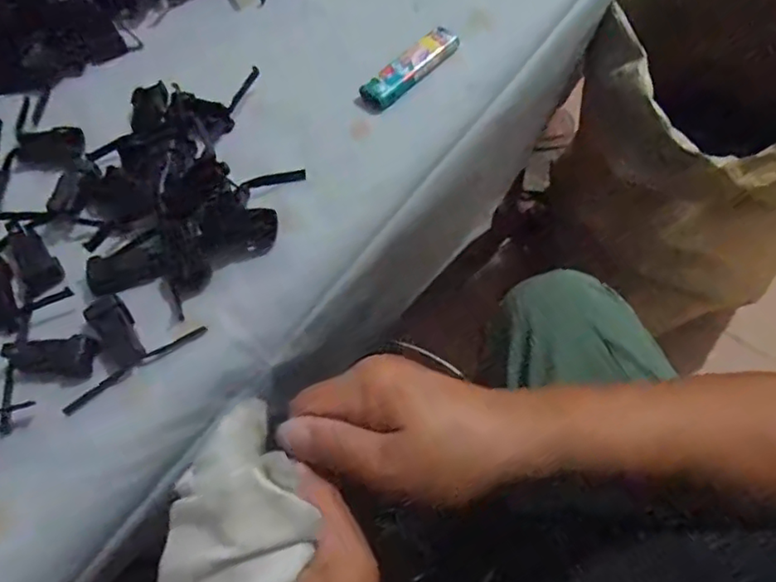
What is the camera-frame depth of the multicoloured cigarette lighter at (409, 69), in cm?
41.0
